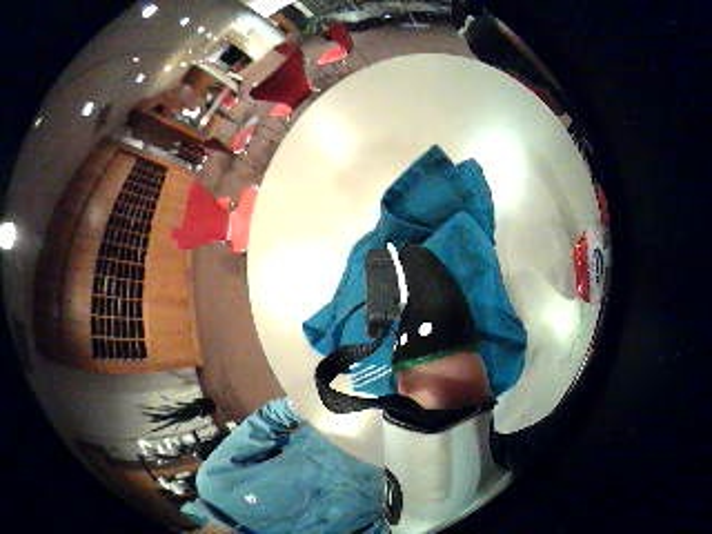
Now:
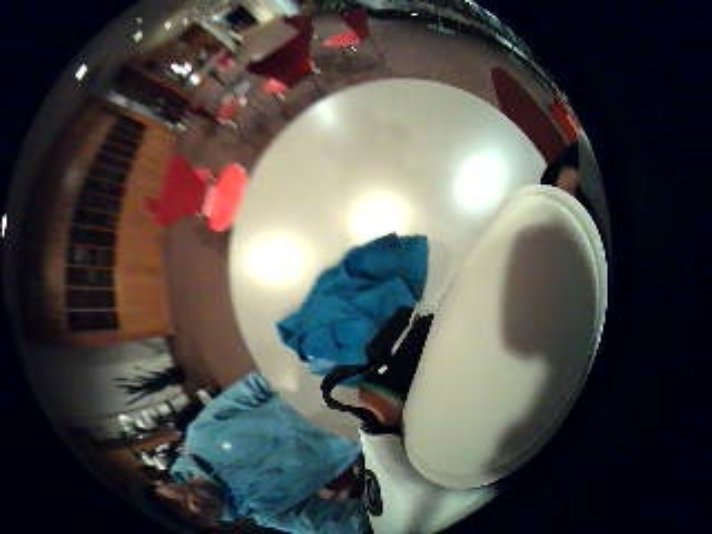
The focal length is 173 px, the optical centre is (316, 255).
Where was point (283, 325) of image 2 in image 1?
[311, 325]
